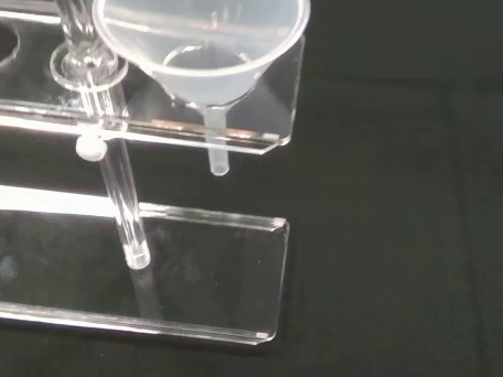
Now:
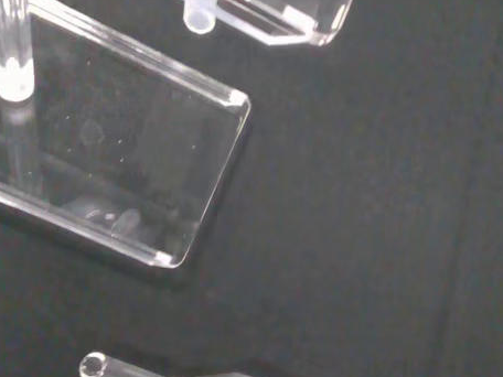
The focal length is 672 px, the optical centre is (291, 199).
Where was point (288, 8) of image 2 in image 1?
[265, 134]
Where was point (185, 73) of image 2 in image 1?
[240, 219]
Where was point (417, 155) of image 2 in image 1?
[421, 222]
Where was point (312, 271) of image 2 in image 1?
[368, 322]
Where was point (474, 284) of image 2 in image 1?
[495, 299]
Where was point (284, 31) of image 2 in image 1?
[265, 150]
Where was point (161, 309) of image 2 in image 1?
[269, 374]
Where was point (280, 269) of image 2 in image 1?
[344, 326]
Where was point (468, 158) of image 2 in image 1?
[460, 213]
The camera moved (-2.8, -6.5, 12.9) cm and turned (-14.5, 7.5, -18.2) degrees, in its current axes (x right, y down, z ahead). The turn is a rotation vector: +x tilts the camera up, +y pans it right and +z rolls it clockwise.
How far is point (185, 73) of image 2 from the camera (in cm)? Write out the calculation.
In image 1: (240, 219)
Lens distortion: small
Without the rotation = (240, 219) rotated by (14.5, -7.5, 18.2) degrees = (172, 15)
Shift in y = 15 − 73 = -58 px
Pixels from centre = 15 − 199 = -184 px
Depth = (focal length × move down − pixels from centre × move ahead) ÷ shift = (672 × (-6.5) − (-184) × 12.9) ÷ (-58) = (-4368 − (-2373.6)) ÷ (-58) = -1994.4 ÷ (-58) = 34.4 cm
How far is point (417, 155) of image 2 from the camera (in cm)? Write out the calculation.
In image 1: (421, 222)
Lens distortion: small
Without the rotation = (421, 222) rotated by (14.5, -7.5, 18.2) degrees = (347, 79)
Shift in y = 79 − 155 = -76 px
Pixels from centre = 79 − 199 = -120 px
Depth = (focal length × move down − pixels from centre × move ahead) ÷ shift = (672 × (-6.5) − (-120) × 12.9) ÷ (-76) = (-4368 − (-1548)) ÷ (-76) = -2820 ÷ (-76) = 37.1 cm
